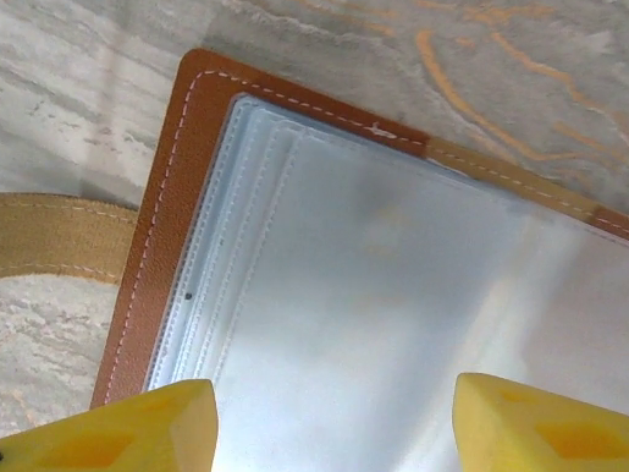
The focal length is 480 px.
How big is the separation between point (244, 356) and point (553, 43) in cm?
10.5

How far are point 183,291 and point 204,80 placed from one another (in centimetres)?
5.1

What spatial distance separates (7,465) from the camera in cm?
6.4

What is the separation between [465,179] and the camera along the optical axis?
11.0cm

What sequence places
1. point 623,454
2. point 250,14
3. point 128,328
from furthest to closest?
1. point 128,328
2. point 250,14
3. point 623,454

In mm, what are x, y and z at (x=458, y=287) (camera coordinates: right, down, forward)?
(35, 13, 116)

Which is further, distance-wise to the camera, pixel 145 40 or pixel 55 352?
pixel 55 352

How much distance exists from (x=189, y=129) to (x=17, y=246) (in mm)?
52

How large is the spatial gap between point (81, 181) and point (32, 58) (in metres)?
0.03

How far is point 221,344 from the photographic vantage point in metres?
0.12

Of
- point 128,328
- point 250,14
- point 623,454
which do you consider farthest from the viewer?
point 128,328

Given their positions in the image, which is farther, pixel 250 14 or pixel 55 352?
pixel 55 352

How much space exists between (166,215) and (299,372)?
5.1 cm

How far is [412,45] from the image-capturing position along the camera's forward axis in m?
0.10

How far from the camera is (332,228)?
11.1 cm

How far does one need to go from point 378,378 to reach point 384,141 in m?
0.06

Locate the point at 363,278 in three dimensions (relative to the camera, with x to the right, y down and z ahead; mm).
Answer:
(12, 10, 114)

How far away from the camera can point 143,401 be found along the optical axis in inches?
3.24

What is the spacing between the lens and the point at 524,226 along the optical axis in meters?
0.11

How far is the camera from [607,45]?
105mm

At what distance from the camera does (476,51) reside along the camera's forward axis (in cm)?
10.5

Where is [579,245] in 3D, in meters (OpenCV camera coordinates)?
(0.068, 0.002, 0.119)

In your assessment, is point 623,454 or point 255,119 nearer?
point 623,454
